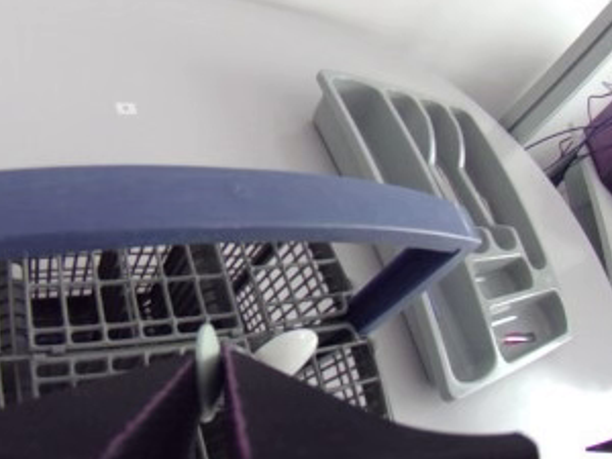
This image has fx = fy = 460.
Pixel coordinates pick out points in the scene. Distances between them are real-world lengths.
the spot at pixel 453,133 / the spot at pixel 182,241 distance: 22.4 inches
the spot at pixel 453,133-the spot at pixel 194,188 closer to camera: the spot at pixel 194,188
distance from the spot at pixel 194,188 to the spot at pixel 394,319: 13.7 inches
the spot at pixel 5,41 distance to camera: 14.4 inches
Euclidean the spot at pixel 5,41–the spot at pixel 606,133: 55.5 inches
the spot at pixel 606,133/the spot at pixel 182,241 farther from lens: the spot at pixel 606,133
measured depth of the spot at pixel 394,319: 16.2 inches
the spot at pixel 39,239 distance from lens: 2.9 inches
